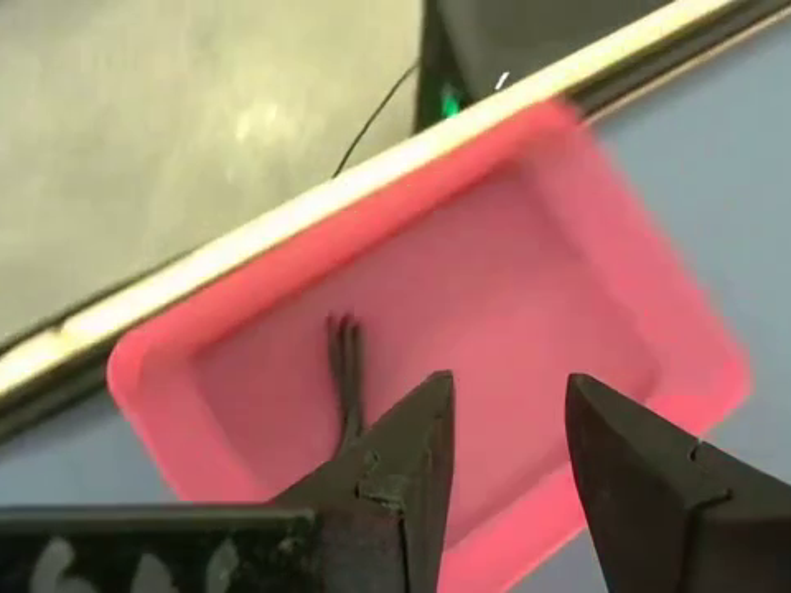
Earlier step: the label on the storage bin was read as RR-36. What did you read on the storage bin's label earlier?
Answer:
RR-36
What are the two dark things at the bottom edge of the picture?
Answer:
They are the fingers of my gripper.
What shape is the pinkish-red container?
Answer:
Rectangular with rounded corners
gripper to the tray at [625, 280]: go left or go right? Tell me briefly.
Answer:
Right, that's it.
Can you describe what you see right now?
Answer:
My dark gripper fingers are over a pinkish-red tray holding a thin dark object, on a blue-grey surface with a pale floor beyond its edge.
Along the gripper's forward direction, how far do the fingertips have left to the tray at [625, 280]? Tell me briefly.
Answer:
207 mm forward.
